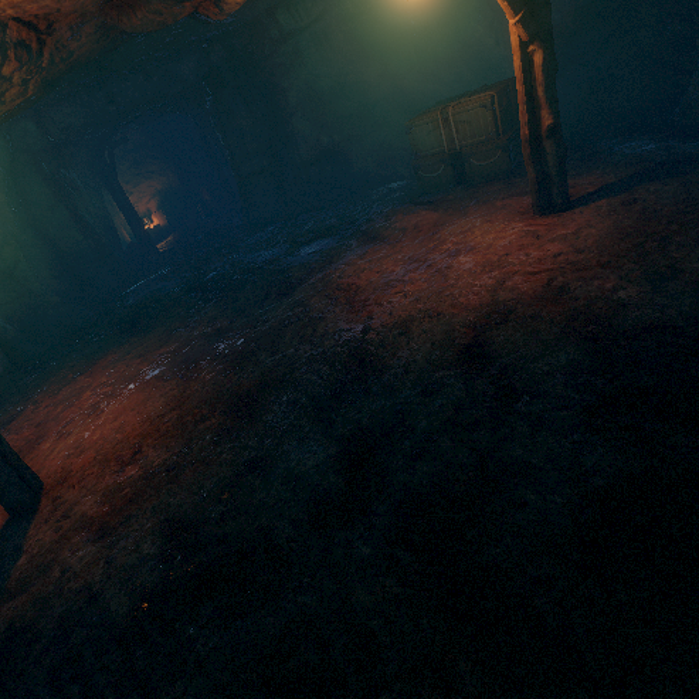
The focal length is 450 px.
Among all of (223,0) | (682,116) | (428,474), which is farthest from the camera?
(682,116)

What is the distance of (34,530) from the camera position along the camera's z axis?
16.3 ft

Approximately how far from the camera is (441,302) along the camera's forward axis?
6.28 meters

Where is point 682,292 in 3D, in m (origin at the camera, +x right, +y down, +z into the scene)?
(3.41, -0.57, 4.87)

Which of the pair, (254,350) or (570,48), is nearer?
(254,350)

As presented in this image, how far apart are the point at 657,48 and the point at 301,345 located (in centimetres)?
1050

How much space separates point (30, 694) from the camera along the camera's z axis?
313 cm

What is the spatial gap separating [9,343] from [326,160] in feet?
33.9

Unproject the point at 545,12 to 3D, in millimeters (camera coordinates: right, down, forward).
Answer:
(2602, -4510, 6325)

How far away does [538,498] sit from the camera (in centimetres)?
326

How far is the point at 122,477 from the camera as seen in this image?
209 inches

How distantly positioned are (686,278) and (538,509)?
346 cm

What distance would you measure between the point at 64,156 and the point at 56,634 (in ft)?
47.6

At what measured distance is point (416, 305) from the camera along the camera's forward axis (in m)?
6.43

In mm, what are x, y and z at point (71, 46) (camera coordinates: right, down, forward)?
(-4509, -4903, 7220)

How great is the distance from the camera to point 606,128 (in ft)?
36.1

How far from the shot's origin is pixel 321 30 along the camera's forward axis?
12.5 m

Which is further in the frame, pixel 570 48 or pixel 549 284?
pixel 570 48

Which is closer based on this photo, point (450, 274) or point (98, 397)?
point (450, 274)

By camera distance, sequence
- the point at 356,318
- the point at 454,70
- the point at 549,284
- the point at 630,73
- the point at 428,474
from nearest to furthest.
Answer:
the point at 428,474 → the point at 549,284 → the point at 356,318 → the point at 630,73 → the point at 454,70

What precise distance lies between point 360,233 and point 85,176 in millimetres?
11294

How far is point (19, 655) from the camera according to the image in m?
3.45

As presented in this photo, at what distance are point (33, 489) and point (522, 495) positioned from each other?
19.0ft
